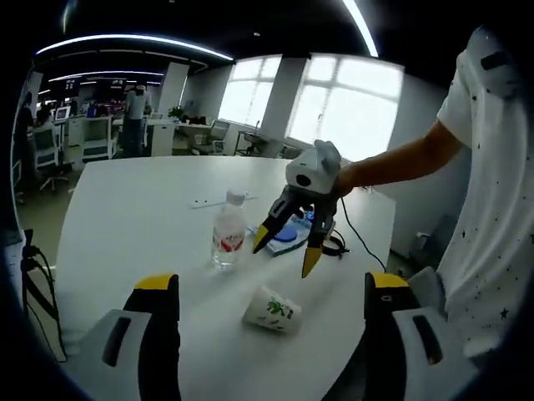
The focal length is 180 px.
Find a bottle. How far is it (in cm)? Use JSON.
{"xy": [230, 225], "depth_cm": 29.4}
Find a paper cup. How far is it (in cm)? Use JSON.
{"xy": [271, 311], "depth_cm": 22.7}
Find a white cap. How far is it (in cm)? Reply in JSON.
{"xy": [234, 196], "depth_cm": 28.3}
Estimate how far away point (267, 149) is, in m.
2.01
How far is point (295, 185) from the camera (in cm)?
28.0
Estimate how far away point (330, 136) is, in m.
2.59
